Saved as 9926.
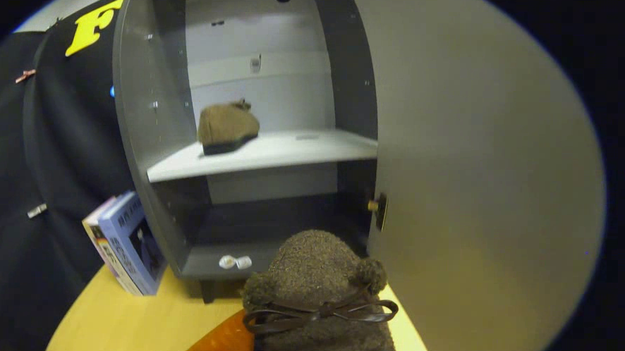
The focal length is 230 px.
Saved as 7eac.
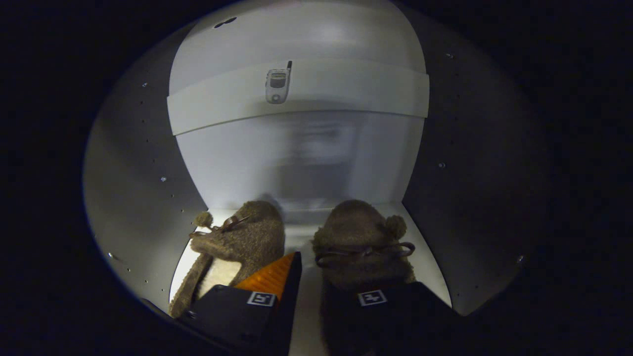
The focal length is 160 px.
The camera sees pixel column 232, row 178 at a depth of 20.7 centimetres.
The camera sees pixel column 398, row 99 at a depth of 14.3 centimetres.
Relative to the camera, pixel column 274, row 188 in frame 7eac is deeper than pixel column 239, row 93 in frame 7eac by 8.4 centimetres.
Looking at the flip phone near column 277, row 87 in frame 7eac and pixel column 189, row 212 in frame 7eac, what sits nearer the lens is the flip phone near column 277, row 87 in frame 7eac.
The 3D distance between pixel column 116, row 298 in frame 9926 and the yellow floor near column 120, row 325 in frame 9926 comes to 10.8 centimetres.
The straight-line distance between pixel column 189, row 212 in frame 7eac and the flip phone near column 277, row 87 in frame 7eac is 24.0 centimetres.
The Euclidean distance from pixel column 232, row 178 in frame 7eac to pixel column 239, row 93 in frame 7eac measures 13.2 centimetres.
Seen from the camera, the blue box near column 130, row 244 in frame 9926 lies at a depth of 34.7 centimetres.
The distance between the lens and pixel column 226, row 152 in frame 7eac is 18.0 centimetres.
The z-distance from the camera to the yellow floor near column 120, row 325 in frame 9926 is 25.5 centimetres.
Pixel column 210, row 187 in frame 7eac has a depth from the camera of 21.7 centimetres.
